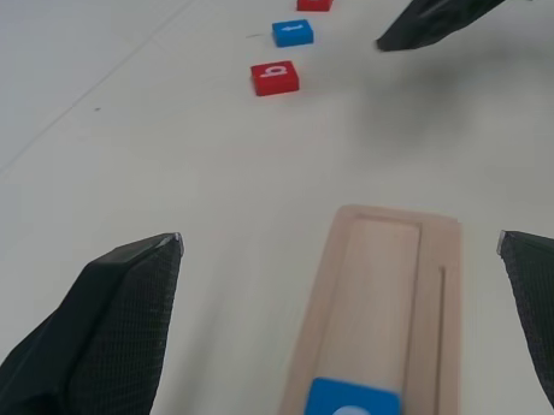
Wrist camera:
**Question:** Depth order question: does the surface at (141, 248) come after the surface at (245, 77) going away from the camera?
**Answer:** no

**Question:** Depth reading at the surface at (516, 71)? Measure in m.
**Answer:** 0.34 m

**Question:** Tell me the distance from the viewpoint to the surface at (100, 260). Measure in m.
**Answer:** 0.08 m

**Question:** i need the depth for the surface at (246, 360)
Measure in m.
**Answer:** 0.19 m

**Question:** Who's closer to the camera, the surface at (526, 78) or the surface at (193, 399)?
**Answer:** the surface at (193, 399)

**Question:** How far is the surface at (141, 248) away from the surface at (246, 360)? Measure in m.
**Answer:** 0.12 m

